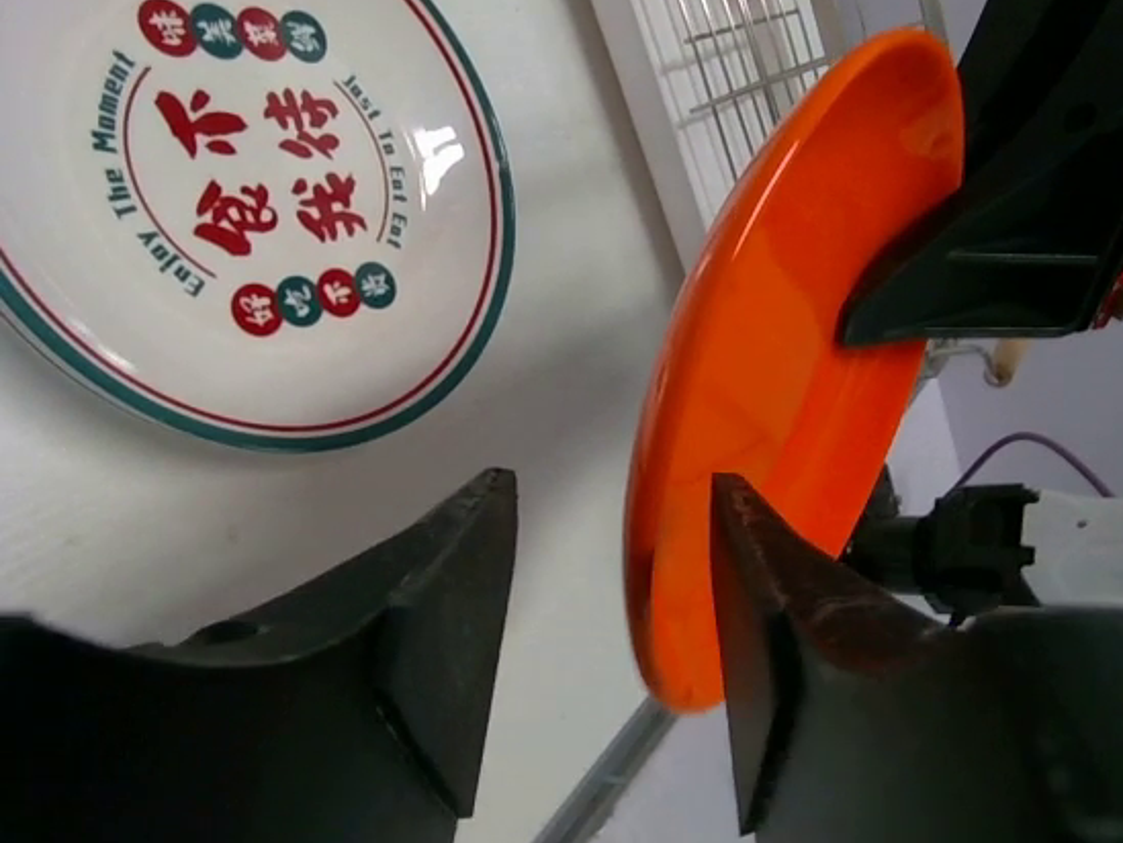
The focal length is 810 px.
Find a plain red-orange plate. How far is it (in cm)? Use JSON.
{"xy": [757, 395], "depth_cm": 19.3}
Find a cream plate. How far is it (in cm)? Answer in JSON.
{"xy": [256, 201], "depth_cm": 27.8}
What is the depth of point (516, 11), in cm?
40.9
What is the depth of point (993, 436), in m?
0.86
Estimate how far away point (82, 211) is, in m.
0.23
